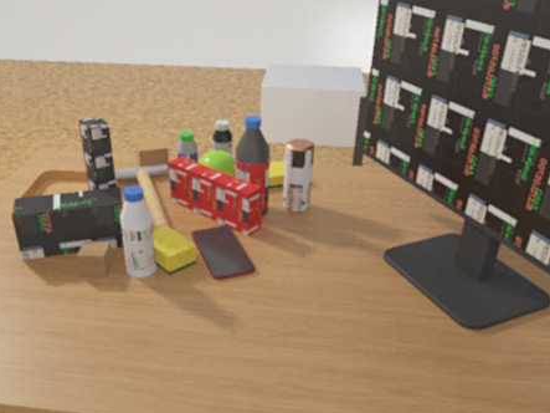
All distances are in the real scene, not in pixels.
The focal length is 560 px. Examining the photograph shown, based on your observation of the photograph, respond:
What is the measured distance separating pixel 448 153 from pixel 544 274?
26.0 cm

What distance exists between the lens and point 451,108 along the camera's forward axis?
871mm

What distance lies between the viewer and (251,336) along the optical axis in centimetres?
77.6

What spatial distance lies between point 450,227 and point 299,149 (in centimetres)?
31.4

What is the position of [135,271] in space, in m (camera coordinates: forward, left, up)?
(0.882, 0.223, -0.104)

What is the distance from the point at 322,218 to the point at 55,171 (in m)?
0.570

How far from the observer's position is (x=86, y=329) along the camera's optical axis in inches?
30.41

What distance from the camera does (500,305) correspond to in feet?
2.779

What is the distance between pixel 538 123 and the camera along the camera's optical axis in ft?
2.429

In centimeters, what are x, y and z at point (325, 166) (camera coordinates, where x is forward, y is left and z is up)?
(128.8, -11.3, 9.0)

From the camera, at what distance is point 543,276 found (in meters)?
0.935

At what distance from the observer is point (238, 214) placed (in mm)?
1003

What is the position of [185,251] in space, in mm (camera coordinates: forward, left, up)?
(898, 145, -73)

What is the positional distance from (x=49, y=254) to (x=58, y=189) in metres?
0.251

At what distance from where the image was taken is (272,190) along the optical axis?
117.1cm

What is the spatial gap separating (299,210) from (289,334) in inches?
13.68

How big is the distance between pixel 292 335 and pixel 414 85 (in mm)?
450

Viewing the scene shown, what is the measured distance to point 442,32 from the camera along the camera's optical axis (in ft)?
2.824
